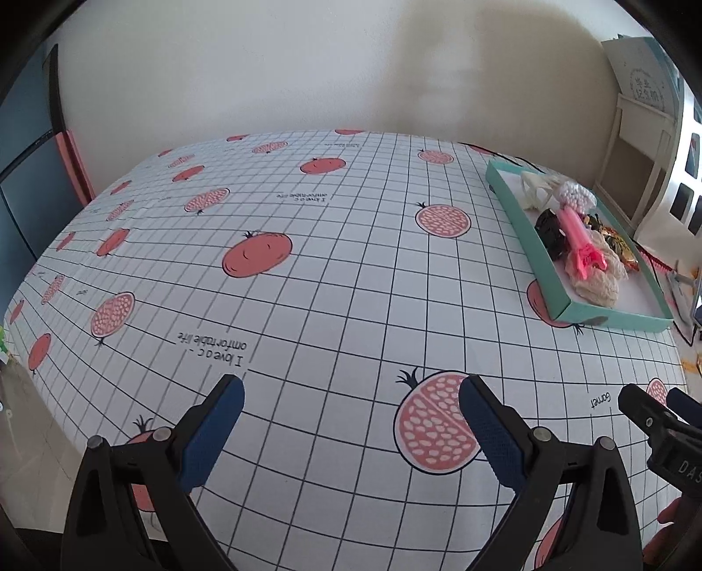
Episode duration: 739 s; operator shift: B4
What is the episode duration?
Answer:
739 s
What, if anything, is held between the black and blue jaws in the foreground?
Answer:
Nothing
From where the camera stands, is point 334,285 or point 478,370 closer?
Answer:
point 478,370
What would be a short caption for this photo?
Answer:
Robot gripper over a fruit-print tablecloth
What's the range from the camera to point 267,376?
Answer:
about 16 centimetres
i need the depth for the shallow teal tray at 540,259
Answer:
about 21 centimetres
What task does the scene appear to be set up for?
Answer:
Picking up or sorting small items
